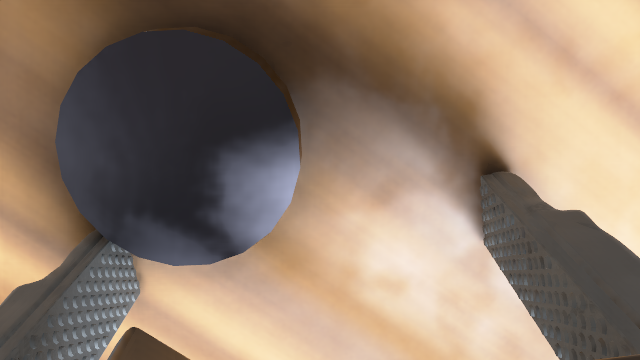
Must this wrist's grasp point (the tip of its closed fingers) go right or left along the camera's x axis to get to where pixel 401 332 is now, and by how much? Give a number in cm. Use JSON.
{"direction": "right", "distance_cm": 3.2}

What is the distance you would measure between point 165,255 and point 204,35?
2.53 inches

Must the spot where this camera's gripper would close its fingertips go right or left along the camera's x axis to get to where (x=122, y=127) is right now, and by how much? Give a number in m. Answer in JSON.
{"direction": "left", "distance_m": 0.049}

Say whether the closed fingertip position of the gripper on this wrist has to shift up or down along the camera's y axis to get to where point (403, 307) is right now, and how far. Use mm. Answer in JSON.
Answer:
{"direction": "down", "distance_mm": 25}

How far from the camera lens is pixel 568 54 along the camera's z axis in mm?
170

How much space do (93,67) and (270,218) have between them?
0.063 meters

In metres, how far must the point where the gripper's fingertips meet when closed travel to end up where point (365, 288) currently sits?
0.027

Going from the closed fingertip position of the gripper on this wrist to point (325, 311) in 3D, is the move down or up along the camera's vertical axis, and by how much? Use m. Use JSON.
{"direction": "down", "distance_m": 0.026}

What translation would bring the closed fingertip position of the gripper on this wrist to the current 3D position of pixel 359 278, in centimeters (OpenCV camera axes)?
(1.8, 1.4, 0.6)

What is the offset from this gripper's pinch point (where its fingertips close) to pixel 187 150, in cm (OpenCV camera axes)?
(-3.1, -2.5, -2.6)

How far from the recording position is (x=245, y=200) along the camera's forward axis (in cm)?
16.6

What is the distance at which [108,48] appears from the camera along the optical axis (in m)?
0.155

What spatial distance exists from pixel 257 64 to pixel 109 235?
0.217 feet

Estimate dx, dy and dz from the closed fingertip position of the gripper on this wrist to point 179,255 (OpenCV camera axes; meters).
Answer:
(-0.036, 0.005, -0.013)

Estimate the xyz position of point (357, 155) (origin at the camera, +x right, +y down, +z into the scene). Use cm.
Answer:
(1.1, -0.7, 17.9)

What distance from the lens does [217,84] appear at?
0.156 metres

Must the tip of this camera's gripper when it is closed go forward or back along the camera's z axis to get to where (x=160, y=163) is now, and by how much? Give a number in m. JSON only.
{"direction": "back", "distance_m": 0.025}

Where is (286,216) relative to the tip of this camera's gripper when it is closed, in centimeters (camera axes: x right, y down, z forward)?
(-0.6, -0.6, 0.0)

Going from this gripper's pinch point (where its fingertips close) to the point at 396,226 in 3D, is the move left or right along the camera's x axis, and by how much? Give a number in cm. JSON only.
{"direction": "right", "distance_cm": 2.9}

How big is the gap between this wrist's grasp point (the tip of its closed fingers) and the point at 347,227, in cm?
1.4
